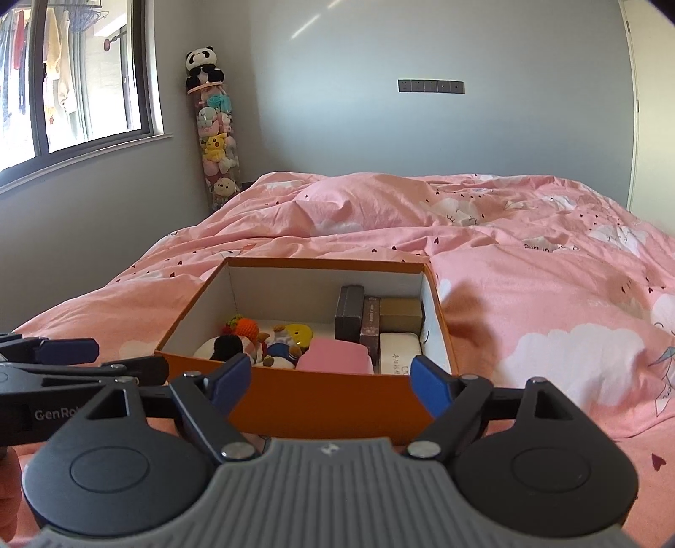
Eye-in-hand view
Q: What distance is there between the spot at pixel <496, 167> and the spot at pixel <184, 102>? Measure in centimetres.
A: That's roughly 222.6 centimetres.
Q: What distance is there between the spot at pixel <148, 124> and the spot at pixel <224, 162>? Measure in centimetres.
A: That's roughly 64.3 centimetres.
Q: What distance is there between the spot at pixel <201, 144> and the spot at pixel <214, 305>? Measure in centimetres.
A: That's roughly 203.9 centimetres.
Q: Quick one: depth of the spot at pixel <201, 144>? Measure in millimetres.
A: That's 1987 millimetres.
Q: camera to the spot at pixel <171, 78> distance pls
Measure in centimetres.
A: It's about 161.5 centimetres away.
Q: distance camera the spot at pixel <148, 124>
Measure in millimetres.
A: I'd say 1627 millimetres.
